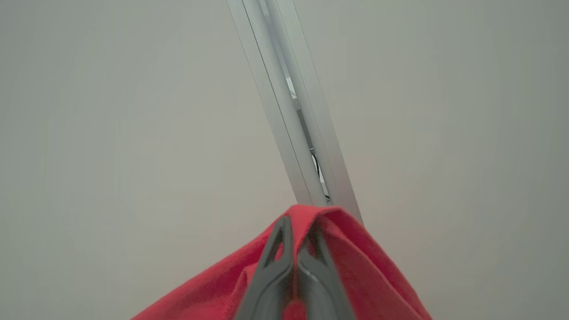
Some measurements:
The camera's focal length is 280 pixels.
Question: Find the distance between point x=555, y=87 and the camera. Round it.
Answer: Maybe 26 cm.

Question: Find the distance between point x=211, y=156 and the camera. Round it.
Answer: Maybe 38 cm.

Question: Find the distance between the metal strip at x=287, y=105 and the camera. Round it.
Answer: Maybe 35 cm.

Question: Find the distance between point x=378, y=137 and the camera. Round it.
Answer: Maybe 32 cm.

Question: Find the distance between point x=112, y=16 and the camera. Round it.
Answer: Maybe 38 cm.

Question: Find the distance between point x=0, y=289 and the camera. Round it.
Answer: Maybe 46 cm.

